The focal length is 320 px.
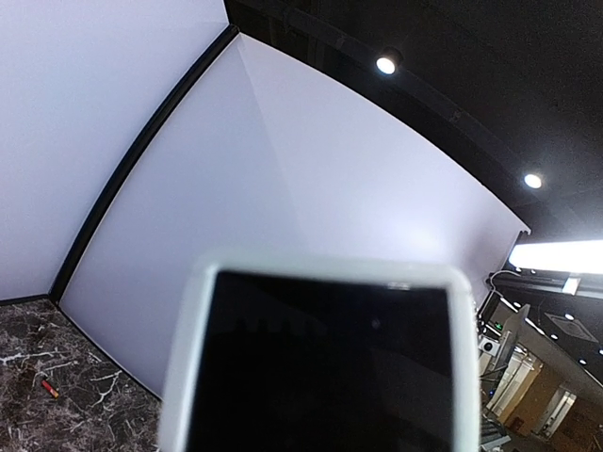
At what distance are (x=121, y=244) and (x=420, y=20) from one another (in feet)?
8.142

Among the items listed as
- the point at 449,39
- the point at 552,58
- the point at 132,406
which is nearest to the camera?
the point at 132,406

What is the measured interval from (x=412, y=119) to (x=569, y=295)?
297.5 cm

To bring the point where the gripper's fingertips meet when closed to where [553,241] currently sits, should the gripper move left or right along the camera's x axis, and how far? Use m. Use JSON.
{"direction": "right", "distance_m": 0.508}

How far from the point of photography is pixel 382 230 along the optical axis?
772 mm

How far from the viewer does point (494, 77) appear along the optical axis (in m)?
1.968

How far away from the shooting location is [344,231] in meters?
0.775

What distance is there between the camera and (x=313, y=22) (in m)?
2.542

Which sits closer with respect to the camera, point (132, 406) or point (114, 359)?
point (132, 406)

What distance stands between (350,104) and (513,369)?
20.416 feet

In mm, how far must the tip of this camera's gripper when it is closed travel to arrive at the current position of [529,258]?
678

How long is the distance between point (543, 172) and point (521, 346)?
12.436ft

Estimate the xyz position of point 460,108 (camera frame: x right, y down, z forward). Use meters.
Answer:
(1.475, -1.048, 2.470)

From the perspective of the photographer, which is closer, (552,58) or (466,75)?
(552,58)

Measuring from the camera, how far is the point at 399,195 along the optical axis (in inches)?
30.52

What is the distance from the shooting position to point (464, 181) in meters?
0.769

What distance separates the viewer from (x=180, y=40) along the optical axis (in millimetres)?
686

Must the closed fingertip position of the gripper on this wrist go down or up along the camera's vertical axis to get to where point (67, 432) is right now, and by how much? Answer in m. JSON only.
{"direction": "down", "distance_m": 0.313}

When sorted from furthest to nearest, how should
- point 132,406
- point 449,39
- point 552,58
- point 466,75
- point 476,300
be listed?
point 466,75
point 449,39
point 552,58
point 476,300
point 132,406

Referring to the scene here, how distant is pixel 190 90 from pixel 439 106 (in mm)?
2407

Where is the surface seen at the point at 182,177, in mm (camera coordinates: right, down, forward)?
(-288, -129, 799)

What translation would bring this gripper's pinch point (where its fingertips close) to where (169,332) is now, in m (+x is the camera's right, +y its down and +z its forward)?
(-0.325, 0.220, 0.675)

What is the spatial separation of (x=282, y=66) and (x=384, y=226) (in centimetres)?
50.5

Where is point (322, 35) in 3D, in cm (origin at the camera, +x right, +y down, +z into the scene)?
(26.6, -174.6, 258.2)

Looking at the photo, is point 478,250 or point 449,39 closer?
point 478,250

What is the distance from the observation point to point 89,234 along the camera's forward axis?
0.780 m

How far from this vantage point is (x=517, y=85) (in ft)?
6.120
